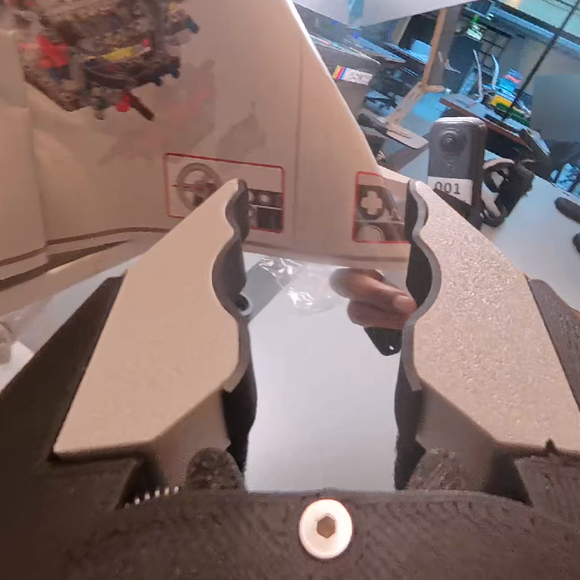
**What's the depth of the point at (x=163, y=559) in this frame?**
5.4 cm

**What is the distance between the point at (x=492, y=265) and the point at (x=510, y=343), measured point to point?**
2.3 cm

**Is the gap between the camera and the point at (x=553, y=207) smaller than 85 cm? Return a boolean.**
false

